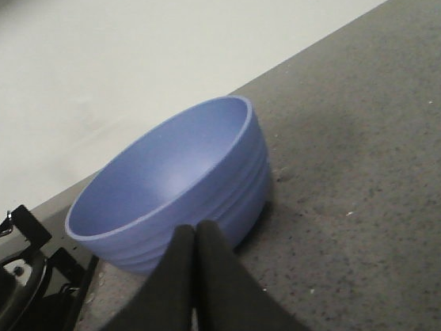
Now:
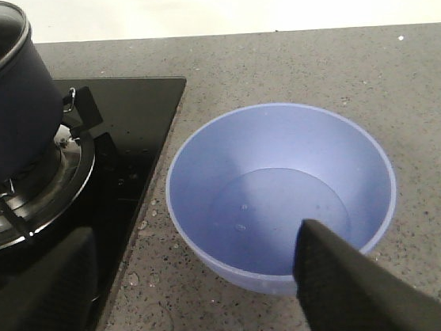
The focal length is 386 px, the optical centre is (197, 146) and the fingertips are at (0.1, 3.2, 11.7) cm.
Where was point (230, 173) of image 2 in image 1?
[155, 205]
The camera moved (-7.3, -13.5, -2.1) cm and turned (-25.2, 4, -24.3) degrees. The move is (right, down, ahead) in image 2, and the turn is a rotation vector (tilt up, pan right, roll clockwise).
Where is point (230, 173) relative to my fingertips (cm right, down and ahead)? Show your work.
In image 1: (155, 205)
Lens distortion: small
With the camera's turn undone = (155, 205) rotated by (25.2, -4, 24.3) degrees = (141, 6)
Shift in y = 6 - 173 = -167 px
Pixels from centre = 6 - 146 = -140 px
Depth = (focal length * move down - pixels from centre * move ahead) / shift = (386 * (-13.5) - (-140) * (-2.1)) / (-167) = (-5211 - 294) / (-167) = -5505 / (-167) = 33.0 cm
Right of the camera = (x - centre x) * depth / focal length = (230 - 197) * 33.0 / 386 = 2.8 cm
Down from the camera = (y - centre y) * depth / focal length = (173 - 146) * 33.0 / 386 = 2.3 cm
From the fingertips = (right, down, depth) - fingertips = (2.8, 2.3, 33.0) - (0.1, 3.2, 11.7) = (2.7, -0.9, 21.3) cm
If I closed now, would that point be between the fingertips? no
